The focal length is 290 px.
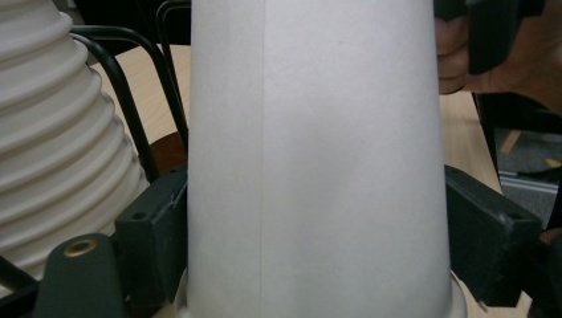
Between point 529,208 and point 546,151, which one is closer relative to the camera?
point 529,208

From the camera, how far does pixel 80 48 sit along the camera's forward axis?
0.116 metres

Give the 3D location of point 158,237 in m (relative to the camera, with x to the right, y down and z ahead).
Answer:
(-0.027, 0.017, 0.063)

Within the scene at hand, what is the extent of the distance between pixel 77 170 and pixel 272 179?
9.7 cm

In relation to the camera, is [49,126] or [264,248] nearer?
[264,248]

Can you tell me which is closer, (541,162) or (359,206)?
(359,206)

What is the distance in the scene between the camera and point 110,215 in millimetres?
128

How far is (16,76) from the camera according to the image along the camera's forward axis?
88 mm

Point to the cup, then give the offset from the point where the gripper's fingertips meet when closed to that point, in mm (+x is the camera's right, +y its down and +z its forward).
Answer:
(312, 159), offset (-5, -6, -62)

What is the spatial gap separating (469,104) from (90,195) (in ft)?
1.232

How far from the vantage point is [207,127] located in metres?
0.061

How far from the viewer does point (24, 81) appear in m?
0.090

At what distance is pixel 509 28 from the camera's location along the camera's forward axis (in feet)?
0.247

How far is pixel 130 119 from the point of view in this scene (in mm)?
139

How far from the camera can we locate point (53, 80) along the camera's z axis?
9.7 centimetres

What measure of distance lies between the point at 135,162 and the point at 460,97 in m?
0.359

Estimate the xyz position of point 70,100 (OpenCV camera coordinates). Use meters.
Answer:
(-0.077, -0.022, 0.105)

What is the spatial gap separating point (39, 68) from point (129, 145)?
0.055 meters
